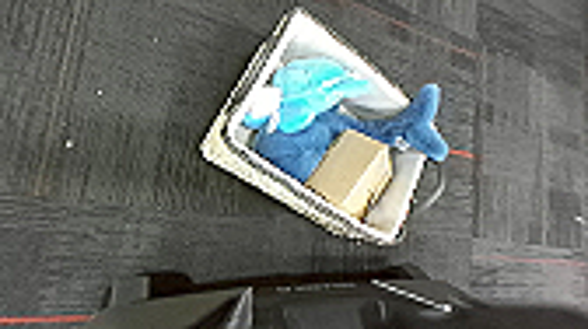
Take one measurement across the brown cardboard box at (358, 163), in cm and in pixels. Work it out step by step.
True size ≈ 13.1 cm
Opposite edges: (333, 203), (373, 142)
Apparent size = √((373 - 333)² + (203 - 142)²) = 73 px
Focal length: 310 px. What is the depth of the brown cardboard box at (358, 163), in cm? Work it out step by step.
Distance from the camera = focal length × true size / apparent size = 310 × 13.1 / 73 = 55.6 cm
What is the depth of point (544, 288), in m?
1.058
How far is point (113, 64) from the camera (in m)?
0.580
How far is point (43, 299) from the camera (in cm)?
50.7
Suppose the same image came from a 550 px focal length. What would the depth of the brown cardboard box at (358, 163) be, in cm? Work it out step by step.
Distance from the camera = focal length × true size / apparent size = 550 × 13.1 / 73 = 98.7 cm
